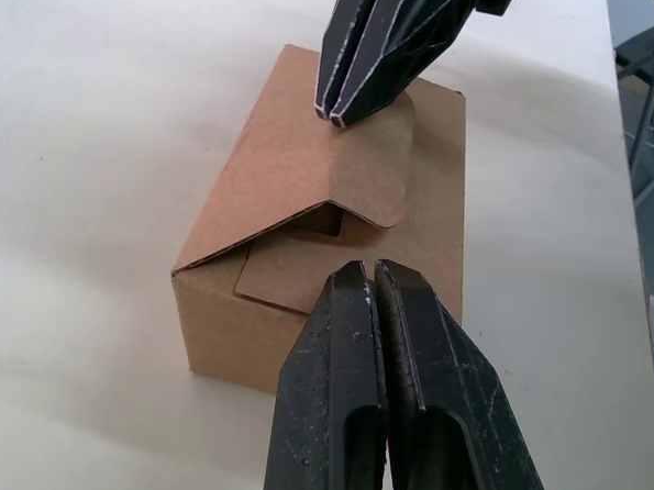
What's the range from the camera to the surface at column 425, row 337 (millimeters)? It's about 66 mm away.
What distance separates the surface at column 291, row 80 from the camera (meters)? Approximately 0.13 m.
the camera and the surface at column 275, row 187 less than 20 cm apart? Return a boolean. True
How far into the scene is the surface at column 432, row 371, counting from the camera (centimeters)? About 6 cm from the camera.
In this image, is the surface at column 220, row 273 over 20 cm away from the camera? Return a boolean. False
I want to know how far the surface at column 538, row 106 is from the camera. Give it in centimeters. 28 cm, roughly.
